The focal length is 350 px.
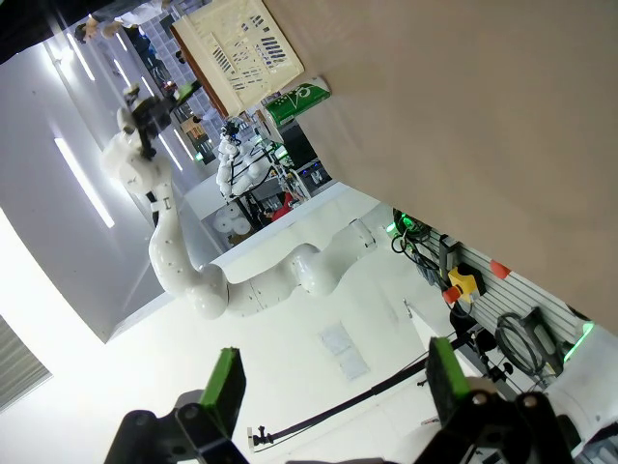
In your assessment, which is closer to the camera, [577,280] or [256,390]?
[577,280]

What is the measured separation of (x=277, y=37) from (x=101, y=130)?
4048 mm

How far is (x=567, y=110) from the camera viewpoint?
0.643 feet

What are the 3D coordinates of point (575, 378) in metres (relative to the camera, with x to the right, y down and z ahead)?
(0.365, 0.190, 0.348)

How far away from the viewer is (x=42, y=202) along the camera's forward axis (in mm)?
2033

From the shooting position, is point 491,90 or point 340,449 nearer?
point 491,90

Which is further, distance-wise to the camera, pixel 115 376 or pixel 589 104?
pixel 115 376

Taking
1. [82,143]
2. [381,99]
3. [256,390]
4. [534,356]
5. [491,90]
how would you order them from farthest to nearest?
[82,143] > [256,390] > [534,356] > [381,99] > [491,90]

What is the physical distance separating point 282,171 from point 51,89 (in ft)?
9.03

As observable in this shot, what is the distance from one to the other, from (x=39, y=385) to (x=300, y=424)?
2489 mm

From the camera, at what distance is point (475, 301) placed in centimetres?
90.6

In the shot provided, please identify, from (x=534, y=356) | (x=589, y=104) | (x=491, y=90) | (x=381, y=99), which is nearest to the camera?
(x=589, y=104)

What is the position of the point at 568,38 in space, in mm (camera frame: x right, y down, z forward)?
(172, -133, 154)

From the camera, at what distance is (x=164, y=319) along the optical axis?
1915 millimetres

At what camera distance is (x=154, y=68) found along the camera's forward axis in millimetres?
6606

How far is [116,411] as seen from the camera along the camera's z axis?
209.5 centimetres

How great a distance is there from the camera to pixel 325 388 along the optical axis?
8.039ft

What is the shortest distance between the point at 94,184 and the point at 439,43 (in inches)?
137.59

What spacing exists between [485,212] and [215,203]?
558.6 cm

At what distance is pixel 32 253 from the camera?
169.0 centimetres

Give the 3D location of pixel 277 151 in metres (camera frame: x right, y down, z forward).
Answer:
(-0.261, -0.752, 2.884)

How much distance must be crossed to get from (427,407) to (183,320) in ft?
6.80

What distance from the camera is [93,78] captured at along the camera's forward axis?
4.09 m
